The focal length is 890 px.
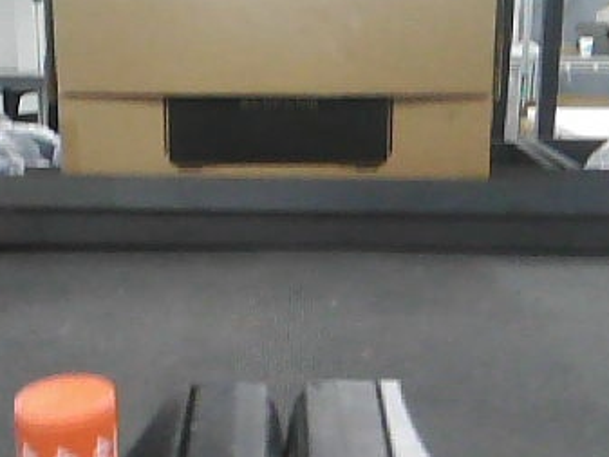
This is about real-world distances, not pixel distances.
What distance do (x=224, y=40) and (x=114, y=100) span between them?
0.434 ft

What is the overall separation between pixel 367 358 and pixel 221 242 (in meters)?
0.32

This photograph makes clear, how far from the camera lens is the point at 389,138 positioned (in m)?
0.96

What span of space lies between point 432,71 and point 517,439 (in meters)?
0.48

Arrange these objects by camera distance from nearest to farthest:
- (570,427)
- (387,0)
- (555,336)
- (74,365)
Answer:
(570,427)
(74,365)
(555,336)
(387,0)

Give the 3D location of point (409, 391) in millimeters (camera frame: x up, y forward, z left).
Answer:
(-110, 619, -71)

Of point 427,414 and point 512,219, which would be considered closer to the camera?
point 427,414

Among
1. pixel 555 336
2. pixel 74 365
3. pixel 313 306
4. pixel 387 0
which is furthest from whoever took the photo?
pixel 387 0

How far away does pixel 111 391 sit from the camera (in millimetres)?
423

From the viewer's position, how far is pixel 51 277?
2.813ft

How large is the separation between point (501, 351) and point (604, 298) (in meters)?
0.17

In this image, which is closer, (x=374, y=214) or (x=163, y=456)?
(x=163, y=456)

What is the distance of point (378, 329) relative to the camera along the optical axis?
73.0 cm

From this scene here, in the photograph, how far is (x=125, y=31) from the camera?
906 millimetres

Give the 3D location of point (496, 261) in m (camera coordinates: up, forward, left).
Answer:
(-0.033, 0.922, -0.195)

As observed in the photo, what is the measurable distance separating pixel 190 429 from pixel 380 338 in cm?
62.0

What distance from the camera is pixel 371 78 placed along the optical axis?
93.2 centimetres

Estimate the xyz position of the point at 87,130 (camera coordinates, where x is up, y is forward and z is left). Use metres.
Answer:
(0.103, 0.936, 0.228)

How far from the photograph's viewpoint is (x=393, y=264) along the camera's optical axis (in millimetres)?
902

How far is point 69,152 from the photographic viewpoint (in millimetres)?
962

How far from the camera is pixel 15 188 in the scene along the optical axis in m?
0.93

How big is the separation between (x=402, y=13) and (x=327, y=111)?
0.13m

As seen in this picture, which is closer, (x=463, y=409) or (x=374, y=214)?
(x=463, y=409)
